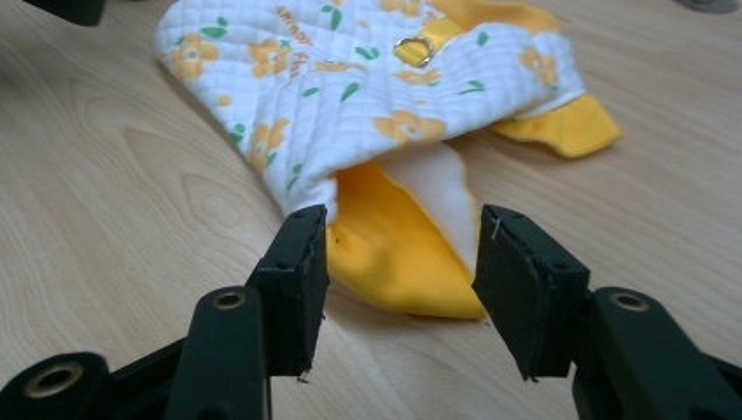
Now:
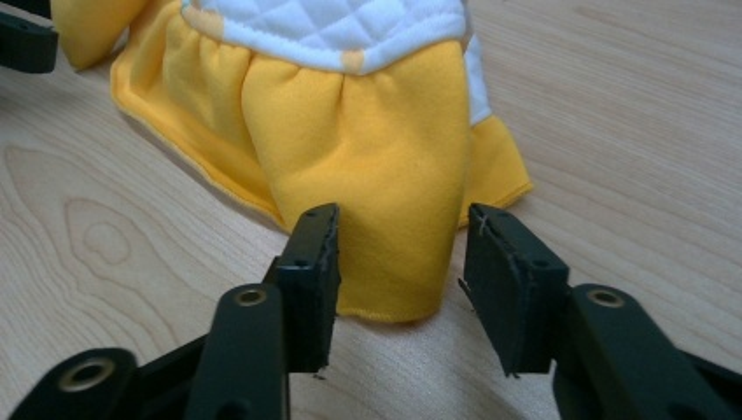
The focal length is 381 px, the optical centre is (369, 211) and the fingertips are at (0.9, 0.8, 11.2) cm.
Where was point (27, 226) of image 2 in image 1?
[152, 192]
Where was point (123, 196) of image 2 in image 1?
[230, 176]
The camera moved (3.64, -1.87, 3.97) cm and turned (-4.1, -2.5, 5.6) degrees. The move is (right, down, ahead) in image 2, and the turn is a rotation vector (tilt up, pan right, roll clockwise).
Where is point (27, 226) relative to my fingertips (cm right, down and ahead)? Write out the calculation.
In image 1: (152, 192)
Lens distortion: small
Without the rotation = (152, 192) rotated by (4.1, 2.5, -5.6) degrees = (171, 185)
Parallax in x = 171 - 27 = 144 px
Pixels from centre = 171 - 369 = -198 px
Depth = (focal length * move right - pixels from centre * move ahead) / parallax = (381 * 3.64 - (-198) * 3.97) / 144 = (1386.84 - (-786.06)) / 144 = 2172.9 / 144 = 15.1 cm
Right of the camera = (x - centre x) * depth / focal length = (27 - 369) * 15.1 / 381 = -13.6 cm
Down from the camera = (y - centre y) * depth / focal length = (226 - 211) * 15.1 / 381 = 0.6 cm
From the fingertips = (right, down, depth) - fingertips = (-13.6, 0.6, 15.1) - (0.9, 0.8, 11.2) = (-14.5, -0.2, 3.9) cm
If I closed now, would that point be between the fingertips? no
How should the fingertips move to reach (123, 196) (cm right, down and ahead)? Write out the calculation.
In image 1: (230, 176)
Lens distortion: small
Without the rotation = (230, 176) rotated by (4.1, 2.5, -5.6) degrees = (243, 162)
Parallax in x = 243 - 123 = 120 px
Pixels from centre = 243 - 369 = -126 px
Depth = (focal length * move right - pixels from centre * move ahead) / parallax = (381 * 3.64 - (-126) * 3.97) / 120 = (1386.84 - (-500.22)) / 120 = 1887.06 / 120 = 15.7 cm
Right of the camera = (x - centre x) * depth / focal length = (123 - 369) * 15.7 / 381 = -10.1 cm
Down from the camera = (y - centre y) * depth / focal length = (196 - 211) * 15.7 / 381 = -0.6 cm
From the fingertips = (right, down, depth) - fingertips = (-10.1, -0.6, 15.7) - (0.9, 0.8, 11.2) = (-11.0, -1.4, 4.5) cm
If I closed now, would that point be between the fingertips? no
